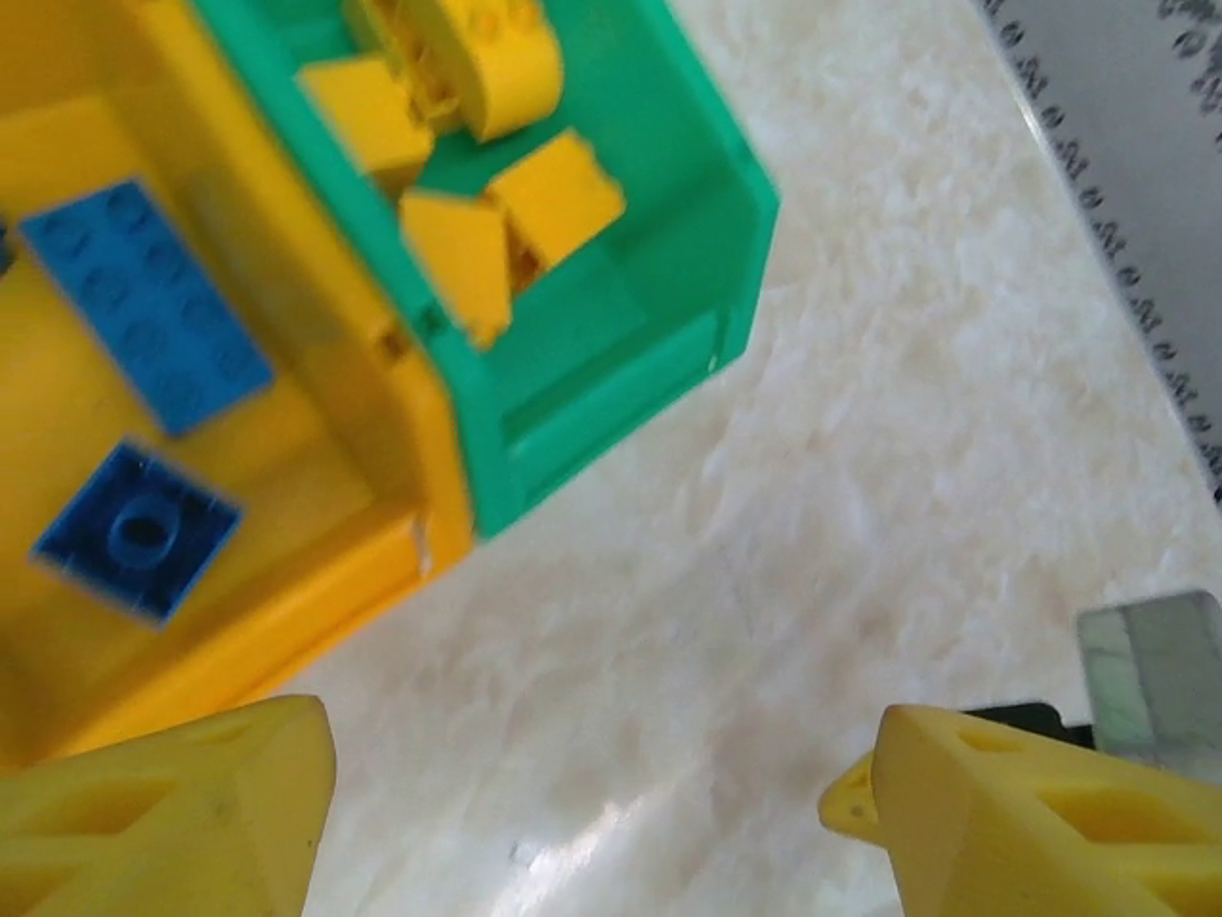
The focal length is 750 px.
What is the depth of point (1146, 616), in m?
0.14
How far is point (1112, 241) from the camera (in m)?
0.50
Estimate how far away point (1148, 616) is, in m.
0.14
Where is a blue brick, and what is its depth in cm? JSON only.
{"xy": [107, 247], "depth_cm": 19.3}
